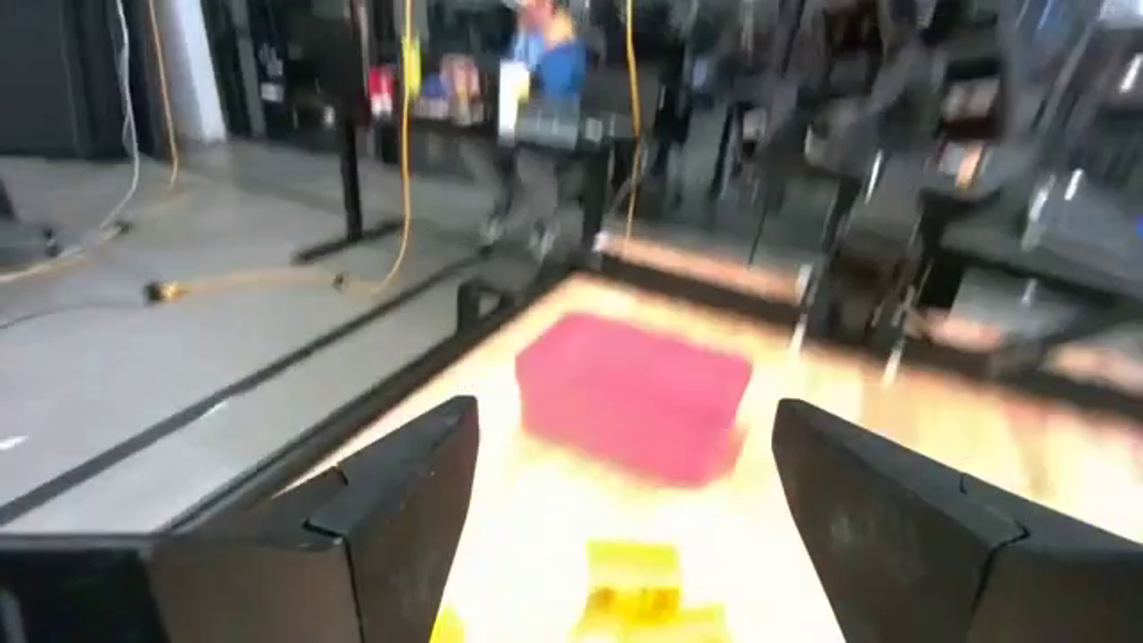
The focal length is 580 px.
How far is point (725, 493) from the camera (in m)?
0.456
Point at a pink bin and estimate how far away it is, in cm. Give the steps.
Position in the image: (590, 409)
Opposite edges: (517, 364), (734, 429)
Span in pixels = sqrt((734 - 517)**2 + (429 - 364)**2) = 227 px
True span ~ 17.9 cm
Depth = focal length * true span / span in pixels = 580 * 17.9 / 227 = 45.7 cm
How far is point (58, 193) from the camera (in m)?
3.136
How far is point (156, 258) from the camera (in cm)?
258.7
